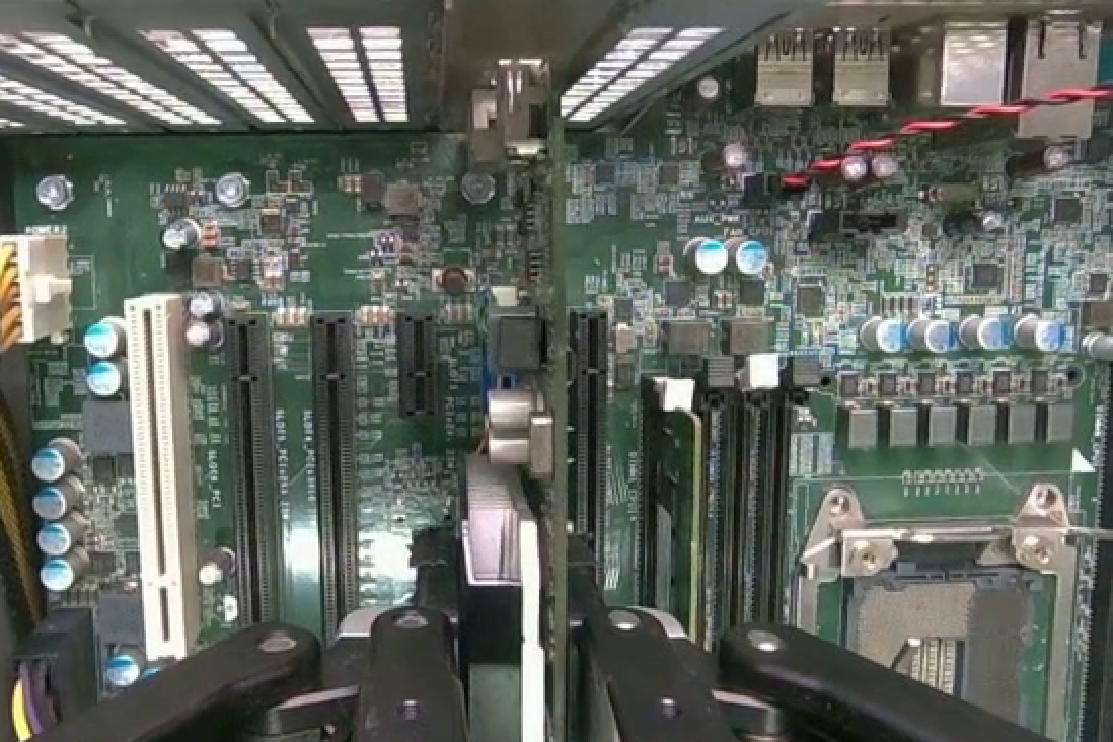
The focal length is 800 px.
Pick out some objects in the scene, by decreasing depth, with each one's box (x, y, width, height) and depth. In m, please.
- black expansion slot: [227, 314, 55, 310], 0.199 m
- silver cylindrical capacitor: [957, 316, 53, 35], 0.198 m
- silver cylindrical capacitor: [1014, 314, 50, 39], 0.197 m
- silver cylindrical capacitor: [858, 316, 46, 39], 0.196 m
- silver cylindrical capacitor: [197, 547, 40, 41], 0.195 m
- silver cylindrical capacitor: [906, 316, 47, 39], 0.195 m
- black expansion slot: [310, 312, 49, 325], 0.194 m
- black expansion slot: [568, 310, 40, 248], 0.193 m
- silver cylindrical capacitor: [39, 547, 50, 47], 0.192 m
- silver cylindrical capacitor: [36, 511, 53, 47], 0.191 m
- silver cylindrical capacitor: [683, 237, 47, 39], 0.191 m
- silver cylindrical capacitor: [32, 476, 53, 45], 0.190 m
- silver cylindrical capacitor: [30, 438, 53, 45], 0.190 m
- silver cylindrical capacitor: [85, 359, 41, 38], 0.187 m
- silver cylindrical capacitor: [162, 217, 41, 34], 0.186 m
- silver cylindrical capacitor: [83, 316, 43, 43], 0.186 m
- white expansion slot: [124, 294, 77, 367], 0.182 m

